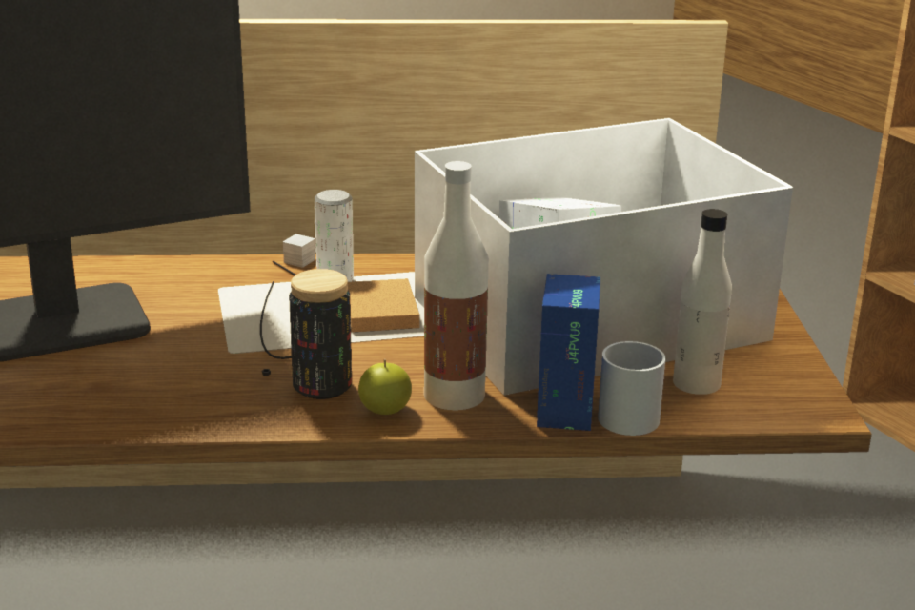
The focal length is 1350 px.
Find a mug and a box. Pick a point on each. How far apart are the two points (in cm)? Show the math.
Mug: at (631, 389), depth ≈ 156.7 cm
Box: at (568, 352), depth ≈ 155.9 cm
Offset across the image ≈ 8.6 cm
Depth offset = 156.7 - 155.9 = 0.8 cm
Straight-line distance = √(offset across the image² + depth offset²) = √(8.6² + 0.8²) = 8.6 cm
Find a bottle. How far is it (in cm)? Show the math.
Pixel: (704, 311)
Edge pixels: (695, 392), (715, 209)
Size in pixels = √((715 - 695)² + (392 - 209)²) = 184 px
Physical size ≈ 23.6 cm
Depth = focal length × physical size / size in pixels = 1350 × 23.6 / 184 = 173.2 cm
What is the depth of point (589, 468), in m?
2.666
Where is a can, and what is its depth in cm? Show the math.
Pixel: (335, 232)
Edge pixels: (316, 236), (352, 235)
Size in pixels = √((352 - 316)² + (236 - 235)²) = 36 px
Physical size ≈ 5.1 cm
Depth = focal length × physical size / size in pixels = 1350 × 5.1 / 36 = 191.2 cm
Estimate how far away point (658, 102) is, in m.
2.342
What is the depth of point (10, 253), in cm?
239.8
